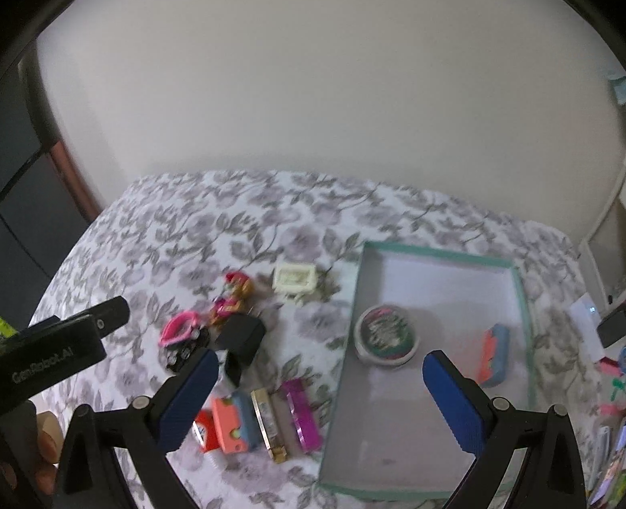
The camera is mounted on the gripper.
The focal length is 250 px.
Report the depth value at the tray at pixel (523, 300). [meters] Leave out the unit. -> 0.231
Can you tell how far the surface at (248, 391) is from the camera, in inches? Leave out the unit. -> 9.3
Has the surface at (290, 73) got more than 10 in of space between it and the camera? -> yes
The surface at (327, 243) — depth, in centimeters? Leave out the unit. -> 36.6
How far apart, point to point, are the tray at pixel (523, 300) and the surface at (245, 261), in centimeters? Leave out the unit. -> 40.1
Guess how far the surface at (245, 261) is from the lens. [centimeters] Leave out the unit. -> 36.3
